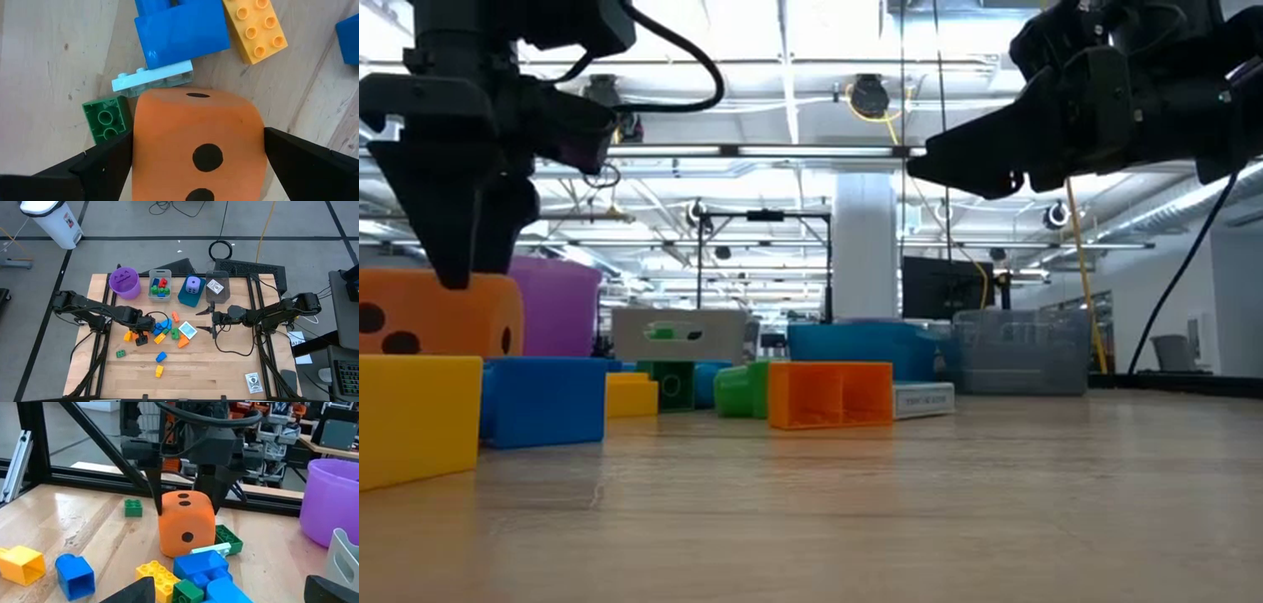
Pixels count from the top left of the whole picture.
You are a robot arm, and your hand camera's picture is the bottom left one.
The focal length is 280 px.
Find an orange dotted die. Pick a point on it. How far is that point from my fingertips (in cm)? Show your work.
Where the fingertips would meet: pixel (228, 585), depth ≈ 10.9 cm
Orange dotted die: pixel (185, 524), depth ≈ 39.0 cm
Ahead = object depth − fingertip depth = 39.0 − 10.9 = 28.1 cm
Right of the fingertips ≈ -3.3 cm
Down from the fingertips ≈ -3.7 cm
Straight-line distance = √(ahead² + right² + down²) = √(28.1² + (-3.3)² + (-3.7)²) = 28.5 cm
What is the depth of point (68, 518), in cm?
48.3
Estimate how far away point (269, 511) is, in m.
0.61
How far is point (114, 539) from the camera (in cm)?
44.5
